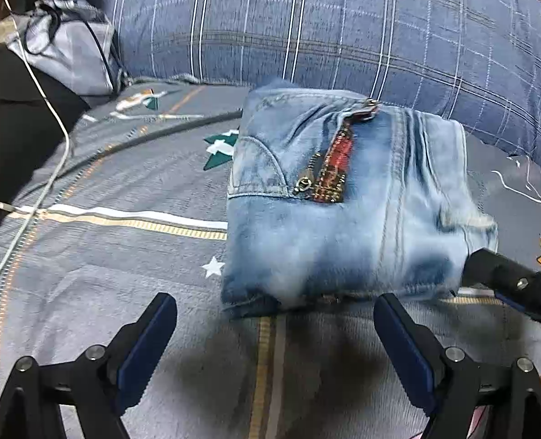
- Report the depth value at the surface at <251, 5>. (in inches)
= 13.4
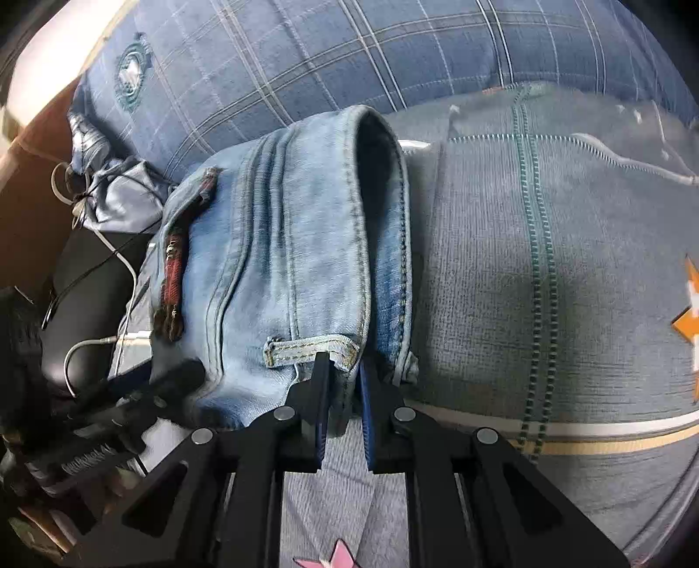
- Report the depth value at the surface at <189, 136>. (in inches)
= 13.4
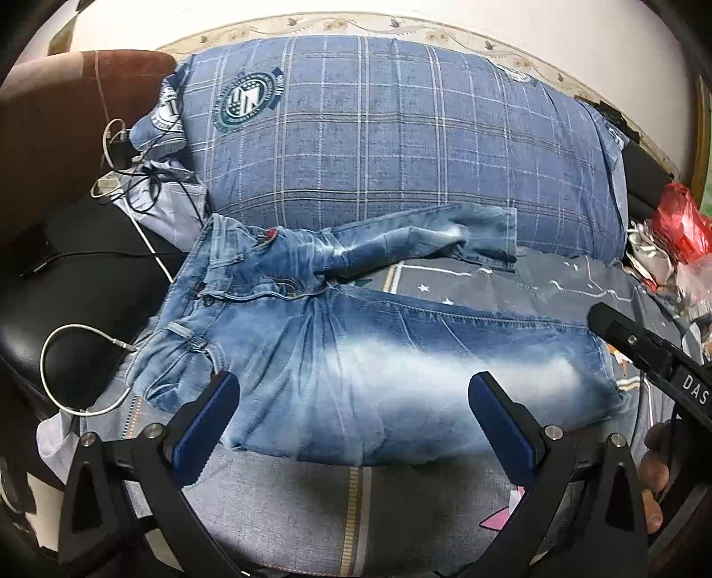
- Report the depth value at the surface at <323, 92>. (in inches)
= 16.2
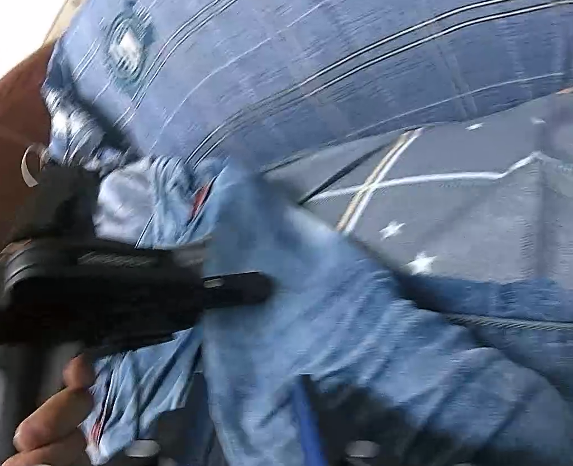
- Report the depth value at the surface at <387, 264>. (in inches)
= 8.6
